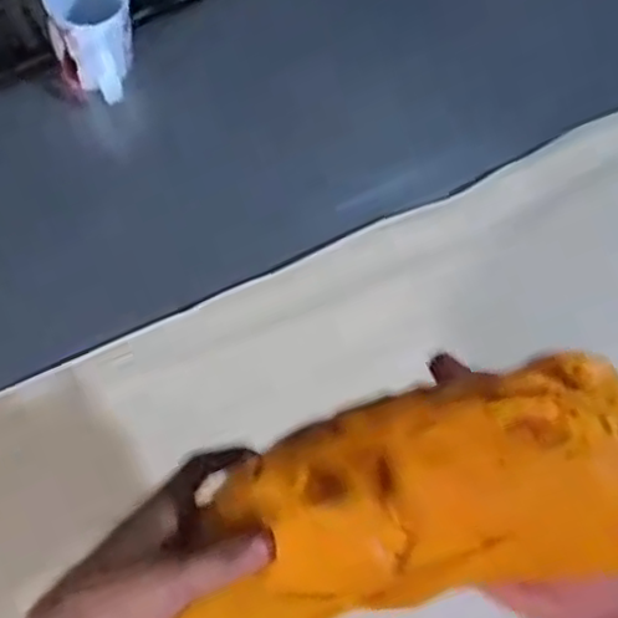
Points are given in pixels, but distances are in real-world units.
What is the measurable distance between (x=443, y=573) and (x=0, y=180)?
0.67 meters

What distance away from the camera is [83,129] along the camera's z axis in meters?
0.85

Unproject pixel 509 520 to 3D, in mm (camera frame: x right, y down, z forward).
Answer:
(91, 101, 363)

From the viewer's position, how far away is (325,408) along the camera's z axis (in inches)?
35.12

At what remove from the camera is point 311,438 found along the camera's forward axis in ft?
1.36

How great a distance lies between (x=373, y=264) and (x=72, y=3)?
0.40 metres

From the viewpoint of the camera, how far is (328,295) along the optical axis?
87.1cm

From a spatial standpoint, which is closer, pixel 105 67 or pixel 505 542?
pixel 505 542

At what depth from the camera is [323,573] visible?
386 mm

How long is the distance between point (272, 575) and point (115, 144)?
1.963 ft

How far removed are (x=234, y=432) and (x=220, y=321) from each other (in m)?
0.13

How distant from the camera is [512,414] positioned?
0.36m

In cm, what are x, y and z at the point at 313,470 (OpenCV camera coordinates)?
(0.1, 8.7, 39.7)

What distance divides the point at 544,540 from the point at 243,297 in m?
0.54

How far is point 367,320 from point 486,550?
1.700ft

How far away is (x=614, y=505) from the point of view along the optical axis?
0.34 m

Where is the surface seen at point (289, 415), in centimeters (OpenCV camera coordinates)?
(-2.7, 13.0, 89.0)

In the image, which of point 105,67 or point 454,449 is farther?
point 105,67

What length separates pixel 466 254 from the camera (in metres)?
1.14

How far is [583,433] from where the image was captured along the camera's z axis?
0.35m
